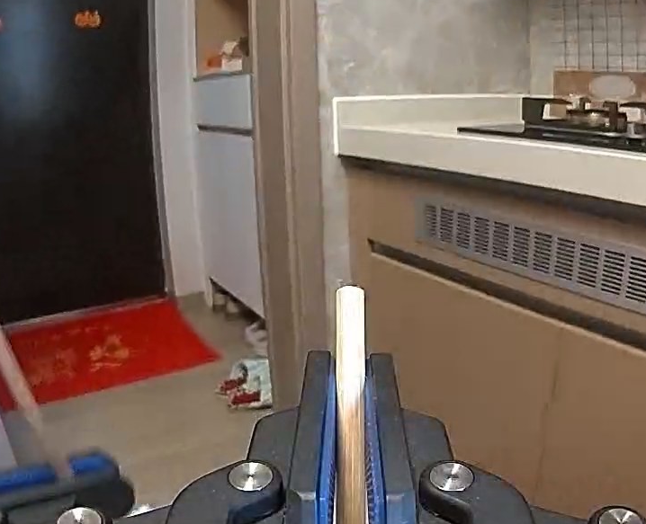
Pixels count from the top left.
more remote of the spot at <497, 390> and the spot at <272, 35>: spot at <272, 35>
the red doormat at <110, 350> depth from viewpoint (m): 1.99
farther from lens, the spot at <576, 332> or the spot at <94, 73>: spot at <94, 73>
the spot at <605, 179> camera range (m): 0.57
